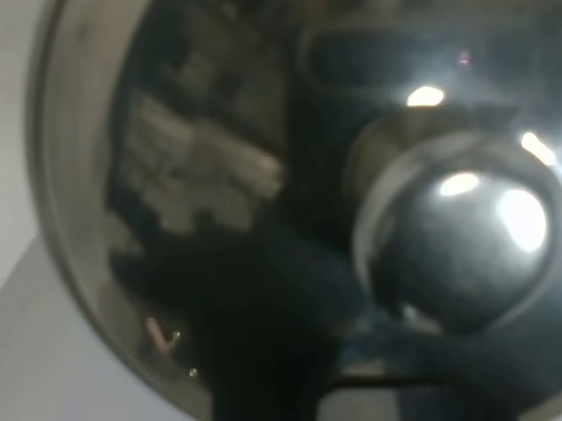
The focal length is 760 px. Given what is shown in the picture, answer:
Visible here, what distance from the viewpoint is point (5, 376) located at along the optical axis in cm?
41.0

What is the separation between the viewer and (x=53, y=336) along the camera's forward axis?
0.40 meters

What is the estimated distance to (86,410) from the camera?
1.330 ft

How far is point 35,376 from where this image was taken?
1.336ft

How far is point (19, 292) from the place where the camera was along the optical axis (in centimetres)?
40.5

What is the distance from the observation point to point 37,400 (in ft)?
1.34
